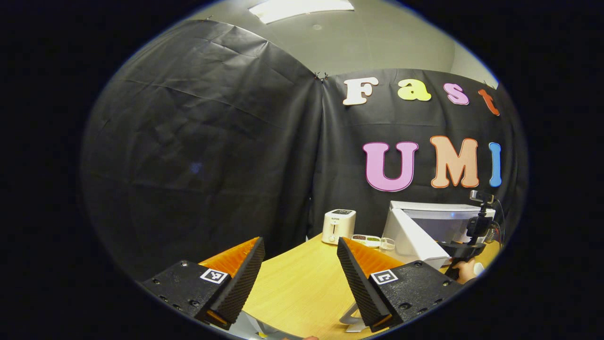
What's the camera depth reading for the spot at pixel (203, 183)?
About 421 mm from the camera.
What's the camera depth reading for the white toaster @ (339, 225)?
About 577 mm from the camera.
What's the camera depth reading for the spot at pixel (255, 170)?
About 590 mm from the camera.
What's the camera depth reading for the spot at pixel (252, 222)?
About 564 mm from the camera.
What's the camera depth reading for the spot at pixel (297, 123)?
About 789 mm from the camera.
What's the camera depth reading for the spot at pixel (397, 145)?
About 675 mm from the camera.
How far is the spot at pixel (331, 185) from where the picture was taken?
Its depth is about 879 mm.
